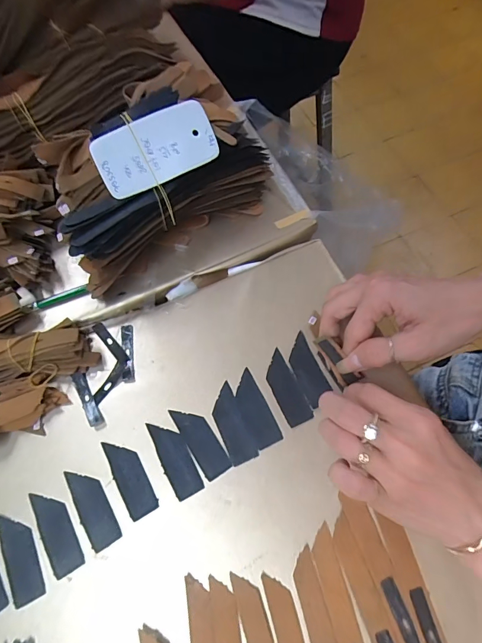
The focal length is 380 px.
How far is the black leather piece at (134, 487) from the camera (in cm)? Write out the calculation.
Edge pixels: (104, 442), (138, 520)
True span ≈ 6.7 cm
Span in the image = √((138 − 104)² + (520 − 442)²) = 85 px
Distance = focal length × true span ÷ span in the image = 380 × 6.7 ÷ 85 = 30.0 cm
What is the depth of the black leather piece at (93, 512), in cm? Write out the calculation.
Edge pixels: (65, 472), (101, 551)
True span ≈ 6.8 cm
Span in the image = √((101 − 65)² + (551 − 472)²) = 87 px
Distance = focal length × true span ÷ span in the image = 380 × 6.8 ÷ 87 = 29.7 cm
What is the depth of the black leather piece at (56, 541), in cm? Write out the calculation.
Edge pixels: (31, 493), (62, 578)
True span ≈ 6.9 cm
Span in the image = √((62 − 31)² + (578 − 493)²) = 90 px
Distance = focal length × true span ÷ span in the image = 380 × 6.9 ÷ 90 = 29.1 cm
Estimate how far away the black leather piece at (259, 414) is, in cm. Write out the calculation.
Edge pixels: (243, 372), (278, 441)
True span ≈ 6.6 cm
Span in the image = √((278 − 243)² + (441 − 372)²) = 77 px
Distance = focal length × true span ÷ span in the image = 380 × 6.6 ÷ 77 = 32.6 cm
